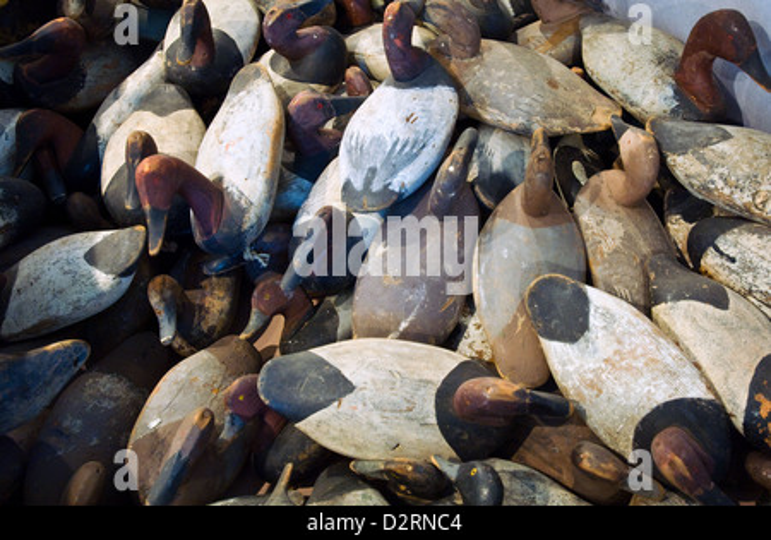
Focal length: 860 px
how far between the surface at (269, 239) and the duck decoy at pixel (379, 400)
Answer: 32.4 cm
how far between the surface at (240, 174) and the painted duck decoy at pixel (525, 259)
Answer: 41.1 cm
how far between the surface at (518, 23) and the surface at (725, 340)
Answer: 66.0 cm
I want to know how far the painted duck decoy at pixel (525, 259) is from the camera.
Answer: 108.9 cm
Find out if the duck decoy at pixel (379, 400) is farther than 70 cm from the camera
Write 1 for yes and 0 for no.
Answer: 1
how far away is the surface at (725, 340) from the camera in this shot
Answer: 102.1 cm
